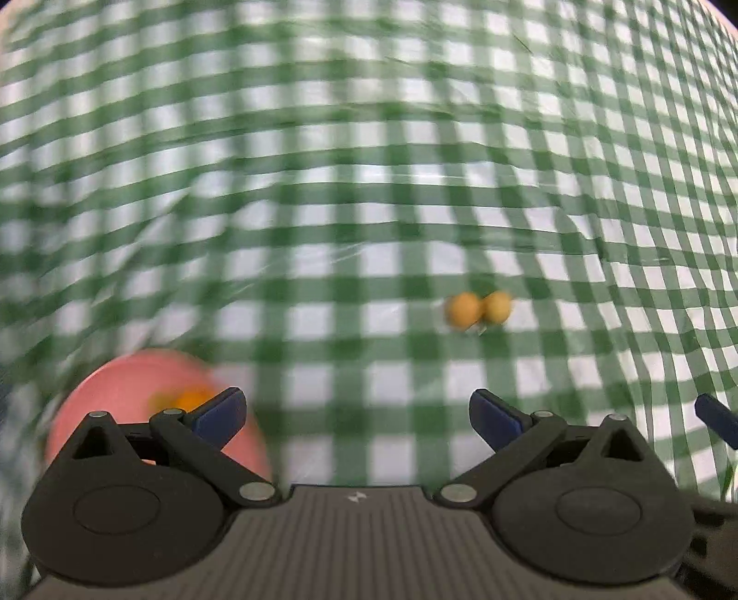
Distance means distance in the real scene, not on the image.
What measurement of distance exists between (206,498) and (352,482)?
184 millimetres

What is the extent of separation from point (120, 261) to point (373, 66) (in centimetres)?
36.0

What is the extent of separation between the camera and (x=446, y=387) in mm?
251

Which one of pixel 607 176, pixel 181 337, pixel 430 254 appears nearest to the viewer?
pixel 181 337

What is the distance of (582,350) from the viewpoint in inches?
10.33

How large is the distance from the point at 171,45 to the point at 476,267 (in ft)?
1.42

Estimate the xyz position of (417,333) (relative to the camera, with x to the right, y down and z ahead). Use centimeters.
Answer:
(4.6, 2.1, 27.5)

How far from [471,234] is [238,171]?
0.27 m

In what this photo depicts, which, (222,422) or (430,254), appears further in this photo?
(430,254)

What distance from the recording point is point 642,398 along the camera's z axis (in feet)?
0.73

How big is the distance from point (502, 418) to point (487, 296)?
18.6 centimetres

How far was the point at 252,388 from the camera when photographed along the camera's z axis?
25.0cm

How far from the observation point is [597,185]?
0.34m

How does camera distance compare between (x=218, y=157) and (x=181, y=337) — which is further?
(x=218, y=157)

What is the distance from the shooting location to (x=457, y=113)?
0.35m

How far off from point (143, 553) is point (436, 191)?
37.1cm

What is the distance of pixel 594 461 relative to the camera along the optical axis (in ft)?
0.20

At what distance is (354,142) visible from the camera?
363mm

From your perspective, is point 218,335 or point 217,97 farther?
point 217,97

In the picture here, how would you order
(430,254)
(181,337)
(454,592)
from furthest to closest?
1. (430,254)
2. (181,337)
3. (454,592)

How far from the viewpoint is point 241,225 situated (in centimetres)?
31.8

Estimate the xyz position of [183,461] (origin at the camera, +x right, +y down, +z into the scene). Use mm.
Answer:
(-42, 37, 68)

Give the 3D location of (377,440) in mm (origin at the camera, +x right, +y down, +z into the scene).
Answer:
(12, 94, 231)
